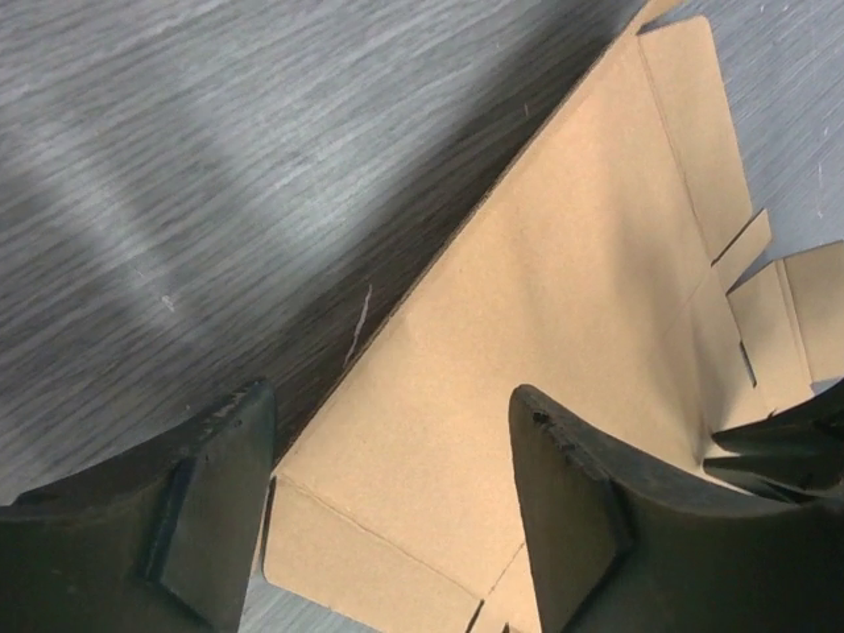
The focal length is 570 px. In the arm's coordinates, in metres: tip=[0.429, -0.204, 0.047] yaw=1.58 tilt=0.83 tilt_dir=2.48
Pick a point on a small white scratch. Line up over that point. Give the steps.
Small white scratch: pixel (369, 284)
Spot straight below the gripper: (338, 359)
Error right in the image: about 0.011 m
Error up in the image: about 0.022 m
Image right, in the arm's axes = (cos(yaw), sin(yaw)) = (cos(1.58), sin(1.58)) = (-0.009, 1.000)
Image up, in the arm's axes = (-sin(yaw), cos(yaw)) = (-1.000, -0.009)
Move = error right * image right + error up * image up = 0.011 * (-0.009, 1.000) + 0.022 * (-1.000, -0.009) = (-0.022, 0.011) m
New position = tip + move = (0.429, -0.204) + (-0.022, 0.011) = (0.407, -0.193) m
Distance to move = sqrt((-0.022)^2 + 0.011^2) = 0.025 m
Lined up to begin with (within 0.02 m)? 0.025 >= 0.02, so no
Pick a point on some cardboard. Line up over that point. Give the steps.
Cardboard: pixel (569, 300)
Spot straight below the gripper: (338, 359)
Error right in the image: about 0.101 m
Error up in the image: about 0.006 m
Image right, in the arm's axes = (cos(yaw), sin(yaw)) = (cos(1.58), sin(1.58)) = (-0.009, 1.000)
Image up, in the arm's axes = (-sin(yaw), cos(yaw)) = (-1.000, -0.009)
Move = error right * image right + error up * image up = 0.101 * (-0.009, 1.000) + 0.006 * (-1.000, -0.009) = (-0.007, 0.101) m
New position = tip + move = (0.429, -0.204) + (-0.007, 0.101) = (0.422, -0.103) m
Distance to move = sqrt((-0.007)^2 + 0.101^2) = 0.101 m
Lined up to begin with (within 0.02 m)? 0.101 >= 0.02, so no
